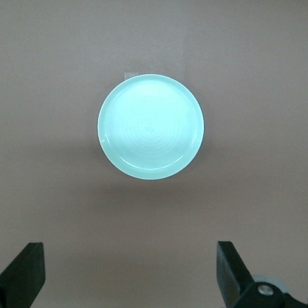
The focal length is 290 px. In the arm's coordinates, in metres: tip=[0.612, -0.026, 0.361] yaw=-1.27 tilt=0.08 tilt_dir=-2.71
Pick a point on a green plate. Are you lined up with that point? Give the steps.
Green plate: pixel (151, 126)
Going straight down, the gripper lands at: (141, 138)
Offset right in the image: about 0.019 m
Offset up in the image: about 0.022 m
Image right, in the arm's axes = (cos(yaw), sin(yaw)) = (cos(-1.27), sin(-1.27)) = (0.296, -0.955)
Image up, in the arm's axes = (-sin(yaw), cos(yaw)) = (0.955, 0.296)
Move = offset right * image right + offset up * image up = 0.019 * (0.296, -0.955) + 0.022 * (0.955, 0.296) = (0.027, -0.012) m
Target = tip + move = (0.612, -0.026) + (0.027, -0.012) = (0.639, -0.038) m
Distance to move = sqrt(0.027^2 + (-0.012)^2) = 0.030 m
Lined up (within 0.02 m)? 0.030 >= 0.02, so no
